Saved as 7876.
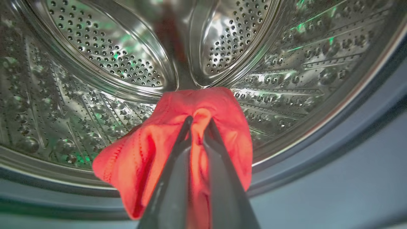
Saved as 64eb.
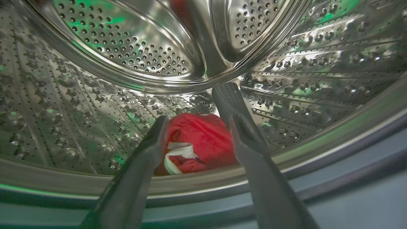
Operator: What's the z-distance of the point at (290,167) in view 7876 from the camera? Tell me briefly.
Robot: It's about 16.9 cm away.
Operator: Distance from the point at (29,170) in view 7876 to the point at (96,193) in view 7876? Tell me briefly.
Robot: ~6.5 cm
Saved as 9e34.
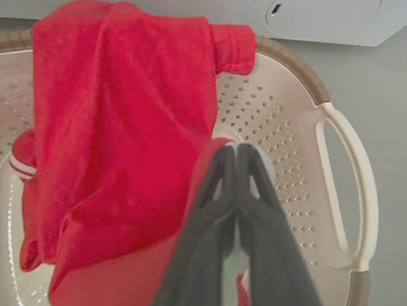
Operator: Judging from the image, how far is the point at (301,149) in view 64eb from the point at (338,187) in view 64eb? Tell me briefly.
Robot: That's roughly 4.6 cm.
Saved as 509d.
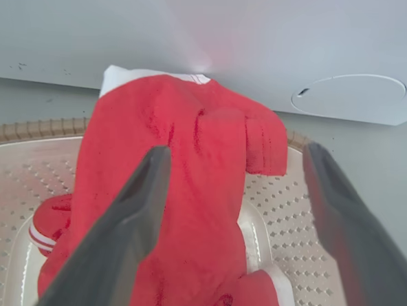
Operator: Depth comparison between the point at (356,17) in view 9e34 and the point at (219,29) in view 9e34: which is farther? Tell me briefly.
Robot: Looks like the point at (356,17) in view 9e34.
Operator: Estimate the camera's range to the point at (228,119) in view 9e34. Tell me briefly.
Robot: That's 34.8 cm.
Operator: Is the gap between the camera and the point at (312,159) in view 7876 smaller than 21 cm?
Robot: yep
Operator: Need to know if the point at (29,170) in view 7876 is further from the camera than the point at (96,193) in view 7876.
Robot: nope
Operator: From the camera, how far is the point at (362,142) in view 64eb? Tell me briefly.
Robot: That's 12.9 cm.
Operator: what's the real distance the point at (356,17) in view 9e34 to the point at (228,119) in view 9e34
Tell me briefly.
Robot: 17.1 cm
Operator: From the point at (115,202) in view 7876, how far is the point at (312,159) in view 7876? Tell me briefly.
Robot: Just about 21.7 cm.
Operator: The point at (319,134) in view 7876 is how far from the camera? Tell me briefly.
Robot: Depth: 16.1 cm.
